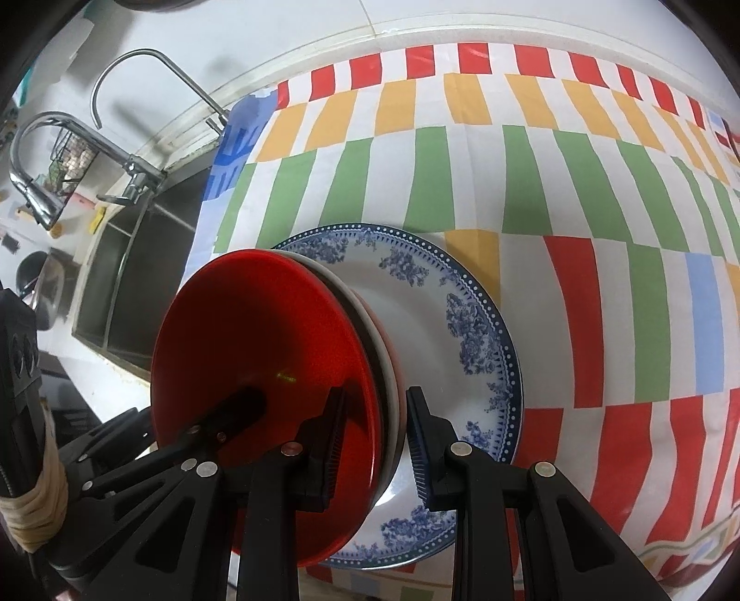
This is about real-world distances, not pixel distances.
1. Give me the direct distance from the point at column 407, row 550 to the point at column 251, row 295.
about 14.9 cm
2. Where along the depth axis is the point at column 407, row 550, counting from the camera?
about 11.2 cm
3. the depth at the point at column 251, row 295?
about 11.4 cm
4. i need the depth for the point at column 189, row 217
about 32.3 cm
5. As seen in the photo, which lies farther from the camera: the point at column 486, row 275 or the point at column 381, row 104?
the point at column 381, row 104
